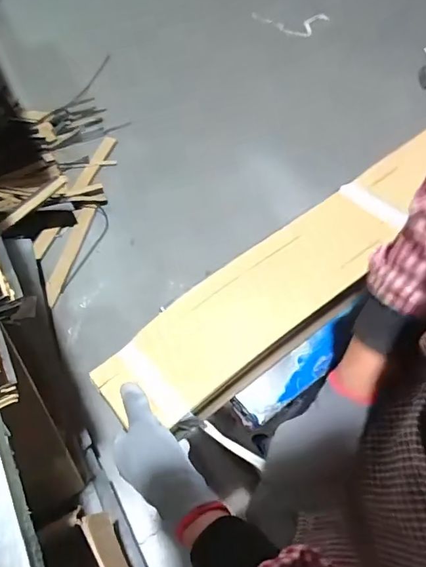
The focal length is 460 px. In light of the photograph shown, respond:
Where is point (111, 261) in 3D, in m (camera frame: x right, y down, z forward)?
(-0.355, -0.073, 1.538)

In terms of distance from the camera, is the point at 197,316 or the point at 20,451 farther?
the point at 20,451

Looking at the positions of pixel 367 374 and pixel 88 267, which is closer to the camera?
pixel 367 374

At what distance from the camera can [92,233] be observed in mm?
1537

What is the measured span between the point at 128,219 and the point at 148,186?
22.3cm

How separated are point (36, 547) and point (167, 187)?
1724mm

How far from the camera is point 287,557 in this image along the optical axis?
0.301 meters

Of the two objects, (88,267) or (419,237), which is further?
(88,267)

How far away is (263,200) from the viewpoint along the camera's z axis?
2359 millimetres

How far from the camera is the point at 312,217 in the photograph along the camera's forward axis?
0.547 metres

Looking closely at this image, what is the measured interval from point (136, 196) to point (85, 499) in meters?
1.100

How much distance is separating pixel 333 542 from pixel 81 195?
1.335 metres

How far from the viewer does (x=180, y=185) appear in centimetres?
207.5

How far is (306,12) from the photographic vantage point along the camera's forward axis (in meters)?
2.148

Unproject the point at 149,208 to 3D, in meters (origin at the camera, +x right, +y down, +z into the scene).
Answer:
(-0.257, -0.293, 1.774)

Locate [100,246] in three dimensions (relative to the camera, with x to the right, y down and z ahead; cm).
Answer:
(-39.4, -12.6, 153.8)

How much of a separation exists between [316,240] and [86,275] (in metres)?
1.073

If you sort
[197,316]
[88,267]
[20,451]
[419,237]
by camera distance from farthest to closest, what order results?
[88,267] > [20,451] > [197,316] > [419,237]

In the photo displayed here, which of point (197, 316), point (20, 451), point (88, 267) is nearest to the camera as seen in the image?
point (197, 316)

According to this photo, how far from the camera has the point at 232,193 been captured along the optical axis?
2.259 m

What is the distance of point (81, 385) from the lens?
4.172 feet

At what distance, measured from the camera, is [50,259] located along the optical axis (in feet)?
4.729

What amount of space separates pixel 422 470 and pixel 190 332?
9.54 inches
